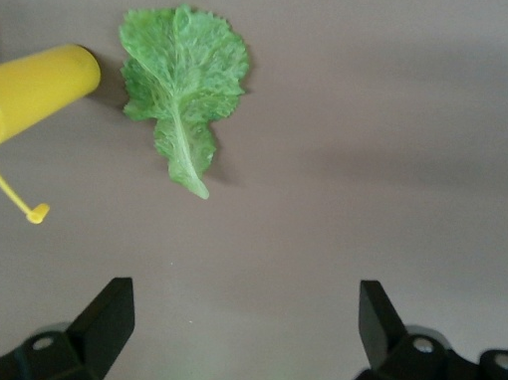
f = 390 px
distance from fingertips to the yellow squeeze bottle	20.1cm
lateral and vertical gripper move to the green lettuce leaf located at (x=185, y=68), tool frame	6.6cm left, then 11.0cm up
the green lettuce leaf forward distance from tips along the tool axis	18.8cm
